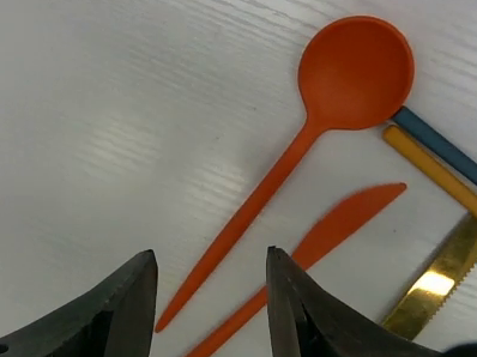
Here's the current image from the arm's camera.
If a laser pointer held at the orange knife seen at (321, 237) put its dot on the gold knife seen at (441, 273), in which direction across the image was it shining, left or right?
Answer:
Right.
After img = np.flipud(img), which side of the gold knife seen at (441, 273) is the orange spoon seen at (355, 70) on, left or right?
Answer:
Left.
